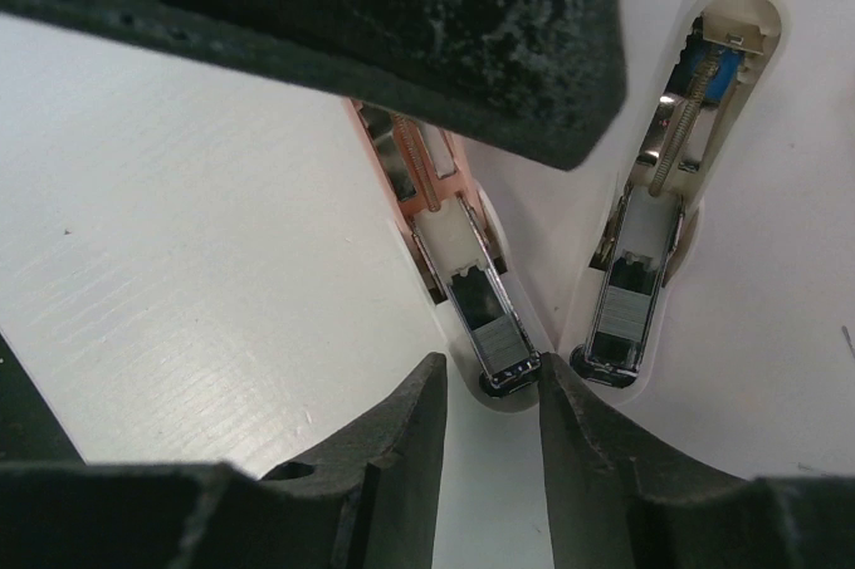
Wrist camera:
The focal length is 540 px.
how far is the metal magazine seen at <496, 329> away from the gripper tips
(in cm) A rough figure will do. Tell me briefly.
=> The distance from the fingertips to the metal magazine seen at <496, 329> is 1 cm.
